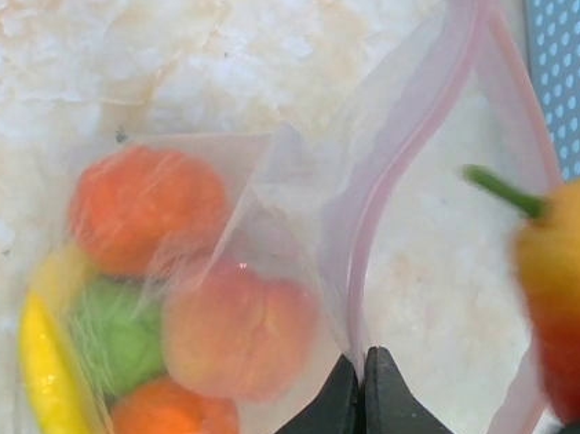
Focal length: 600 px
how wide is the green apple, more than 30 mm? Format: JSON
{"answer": true}

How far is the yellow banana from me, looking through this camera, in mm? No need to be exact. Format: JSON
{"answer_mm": 314}

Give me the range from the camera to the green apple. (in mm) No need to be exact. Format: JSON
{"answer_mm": 320}

